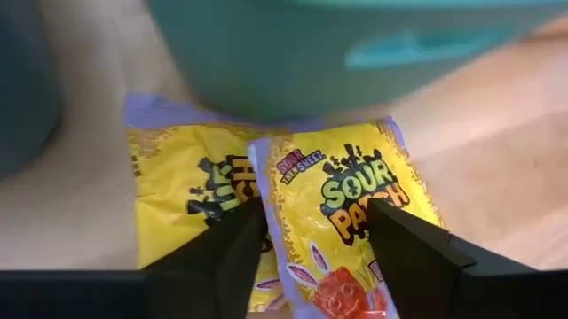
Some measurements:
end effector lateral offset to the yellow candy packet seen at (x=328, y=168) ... right by 0.3 cm
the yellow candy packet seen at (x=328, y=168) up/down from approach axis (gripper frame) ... up by 2.3 cm
